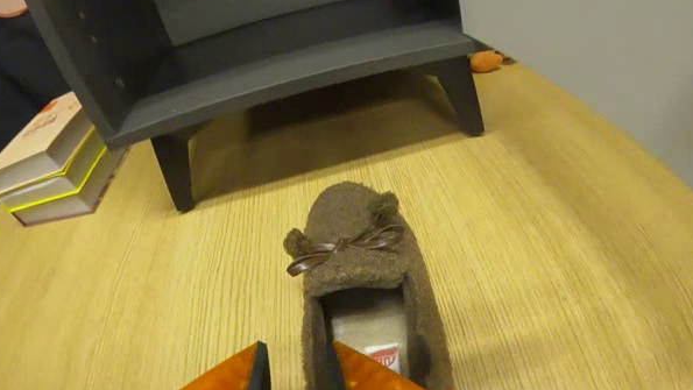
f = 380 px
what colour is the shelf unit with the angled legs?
the shelf unit is dark grey.
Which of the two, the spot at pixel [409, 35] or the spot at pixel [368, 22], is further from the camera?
The spot at pixel [368, 22].
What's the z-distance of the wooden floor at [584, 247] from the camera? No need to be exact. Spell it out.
Twenty-five centimetres.
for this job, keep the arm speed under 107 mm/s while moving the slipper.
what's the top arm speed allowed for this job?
107 mm/s
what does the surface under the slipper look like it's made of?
it looks like wood, or something with a wood grain finish.
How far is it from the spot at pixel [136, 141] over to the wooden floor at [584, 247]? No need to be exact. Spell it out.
Thirty-seven centimetres.
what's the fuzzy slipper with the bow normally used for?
it's worn on a foot to keep it warm and comfy indoors.
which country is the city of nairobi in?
kenya
